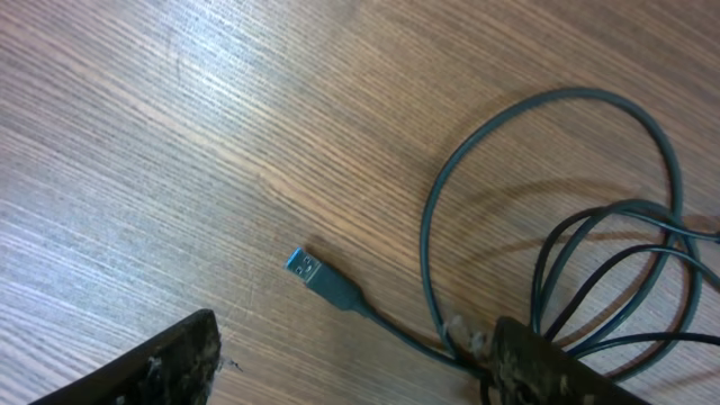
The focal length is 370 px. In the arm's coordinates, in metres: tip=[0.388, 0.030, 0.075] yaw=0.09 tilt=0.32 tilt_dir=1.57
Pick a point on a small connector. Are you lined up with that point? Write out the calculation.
Small connector: pixel (323, 279)
Going straight down, the gripper lands at: (353, 247)
Offset right in the image ≈ -0.014 m
Offset up in the image ≈ -0.014 m
Image right, in the arm's axes = (cos(yaw), sin(yaw)) = (cos(0.09), sin(0.09)) = (0.996, 0.090)
Image up, in the arm's axes = (-sin(yaw), cos(yaw)) = (-0.090, 0.996)
Move = offset right × image right + offset up × image up = -0.014 × (0.996, 0.090) + (-0.014) × (-0.090, 0.996) = (-0.013, -0.015) m
Target = tip + move = (0.388, 0.030) + (-0.013, -0.015) = (0.375, 0.015) m
Length of the move = √((-0.013)² + (-0.015)²) = 0.01985 m
Lined up (within 0.02 m)? 0.01985 < 0.02, so yes
